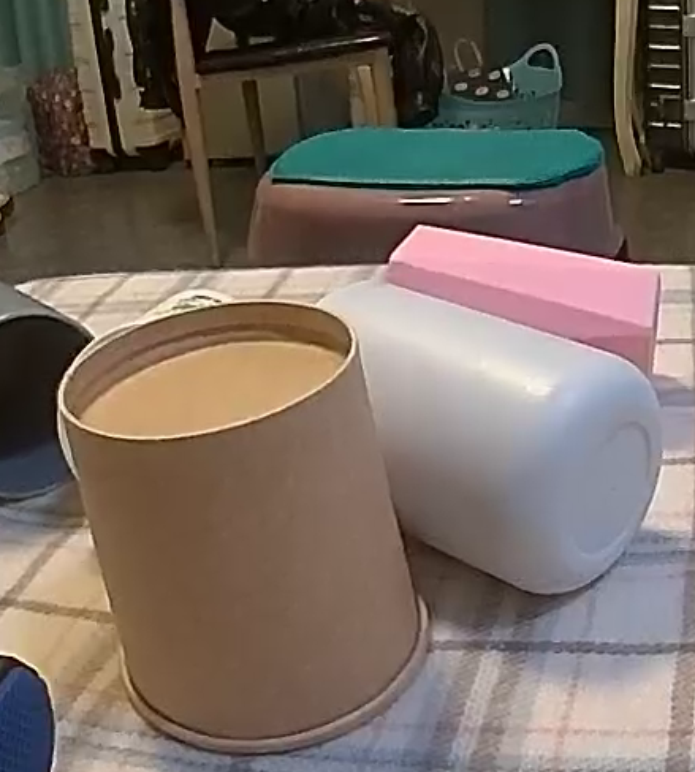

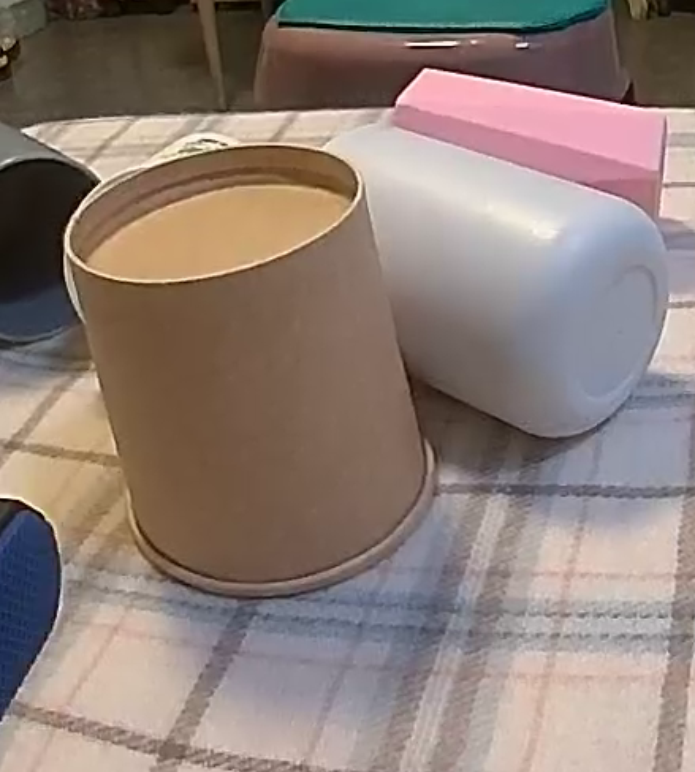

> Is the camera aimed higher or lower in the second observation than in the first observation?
Lower
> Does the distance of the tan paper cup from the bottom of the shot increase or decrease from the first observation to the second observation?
Increase
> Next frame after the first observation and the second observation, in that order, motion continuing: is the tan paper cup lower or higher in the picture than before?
Higher
